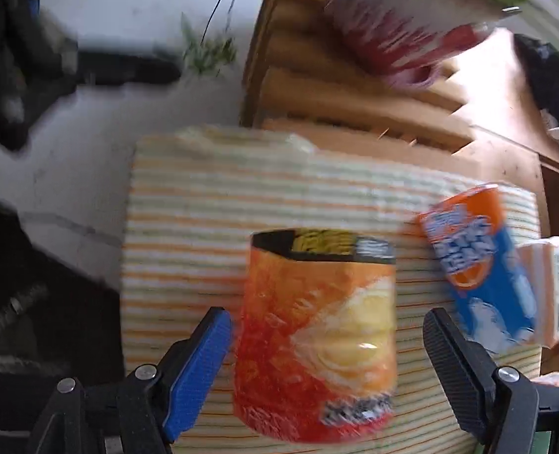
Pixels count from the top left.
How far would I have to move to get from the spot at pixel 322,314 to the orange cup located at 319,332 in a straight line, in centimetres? The spot at pixel 322,314 and the orange cup located at 319,332 sit about 0.6 centimetres from each other.
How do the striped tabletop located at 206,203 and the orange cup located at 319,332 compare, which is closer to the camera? The nearer to the camera, of the striped tabletop located at 206,203 and the orange cup located at 319,332, is the orange cup.
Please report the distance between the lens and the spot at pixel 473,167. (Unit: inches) The depth of the spot at pixel 473,167 is 11.1 inches.
